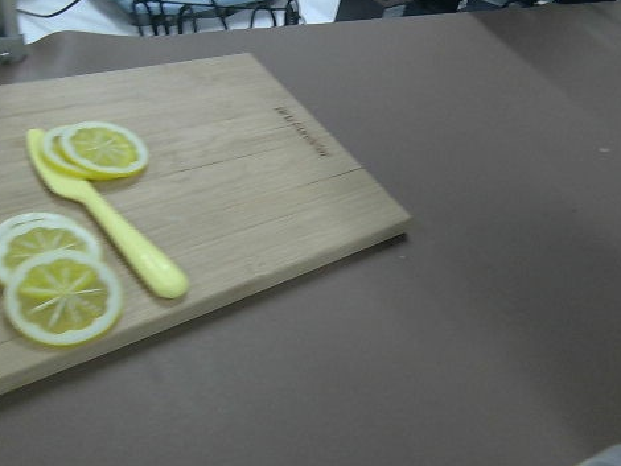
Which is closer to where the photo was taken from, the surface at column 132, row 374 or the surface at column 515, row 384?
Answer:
surface at column 132, row 374
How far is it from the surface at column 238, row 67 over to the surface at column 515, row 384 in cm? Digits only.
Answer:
36.2
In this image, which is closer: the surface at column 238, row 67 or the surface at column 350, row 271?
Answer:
surface at column 350, row 271
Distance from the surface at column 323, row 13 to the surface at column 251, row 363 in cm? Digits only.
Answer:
72.5
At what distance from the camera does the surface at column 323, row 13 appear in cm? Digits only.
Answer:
96.2
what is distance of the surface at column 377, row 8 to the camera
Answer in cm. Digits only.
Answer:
89.1
